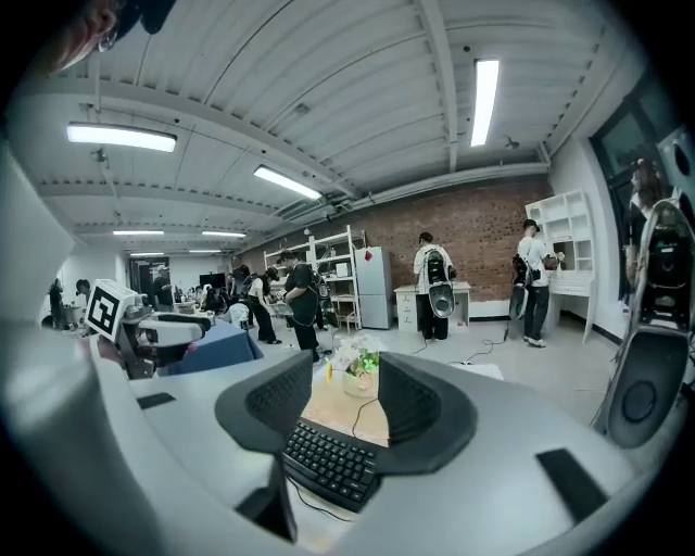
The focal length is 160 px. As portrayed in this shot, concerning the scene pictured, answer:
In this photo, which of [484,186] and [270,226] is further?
[270,226]

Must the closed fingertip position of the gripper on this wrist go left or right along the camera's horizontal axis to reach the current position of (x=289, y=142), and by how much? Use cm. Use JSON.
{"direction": "left", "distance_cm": 71.4}

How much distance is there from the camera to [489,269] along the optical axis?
2.336m

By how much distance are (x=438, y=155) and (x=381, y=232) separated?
5.915 feet

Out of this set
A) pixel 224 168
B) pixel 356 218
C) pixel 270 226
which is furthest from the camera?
pixel 270 226

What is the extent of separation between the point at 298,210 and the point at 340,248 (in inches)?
52.87

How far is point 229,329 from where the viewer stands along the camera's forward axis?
1.171 meters

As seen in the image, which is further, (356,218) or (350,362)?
(356,218)

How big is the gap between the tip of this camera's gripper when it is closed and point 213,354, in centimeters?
130.5

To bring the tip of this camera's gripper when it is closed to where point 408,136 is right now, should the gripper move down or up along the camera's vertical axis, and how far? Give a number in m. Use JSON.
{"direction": "up", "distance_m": 1.940}

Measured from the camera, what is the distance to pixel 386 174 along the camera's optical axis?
2.812 metres

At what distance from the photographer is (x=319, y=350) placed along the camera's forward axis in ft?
7.989

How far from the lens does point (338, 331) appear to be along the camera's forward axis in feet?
10.203

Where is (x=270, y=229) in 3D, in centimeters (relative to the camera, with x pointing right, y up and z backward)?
(-241.0, 143.3, -504.9)

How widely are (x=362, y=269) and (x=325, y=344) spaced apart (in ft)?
4.837

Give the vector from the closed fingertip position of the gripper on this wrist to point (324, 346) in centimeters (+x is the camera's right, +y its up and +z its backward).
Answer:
(-32.3, -115.4, -243.7)

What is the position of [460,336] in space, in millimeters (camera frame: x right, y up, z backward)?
(1803, -973, -2140)

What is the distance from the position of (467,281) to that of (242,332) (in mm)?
3342

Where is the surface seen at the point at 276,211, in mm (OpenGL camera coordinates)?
(-1578, 1443, -3532)

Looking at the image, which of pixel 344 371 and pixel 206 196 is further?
pixel 206 196

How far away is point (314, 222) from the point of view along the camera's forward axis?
4.246 meters

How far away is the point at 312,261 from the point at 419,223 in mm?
2384

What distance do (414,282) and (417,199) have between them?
1660 mm

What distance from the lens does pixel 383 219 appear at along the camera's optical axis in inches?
131.00

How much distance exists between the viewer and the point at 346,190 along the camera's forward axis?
2.984m

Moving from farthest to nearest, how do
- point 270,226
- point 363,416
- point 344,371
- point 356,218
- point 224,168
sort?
point 270,226 > point 356,218 > point 224,168 > point 344,371 > point 363,416

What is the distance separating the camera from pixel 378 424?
0.347 meters
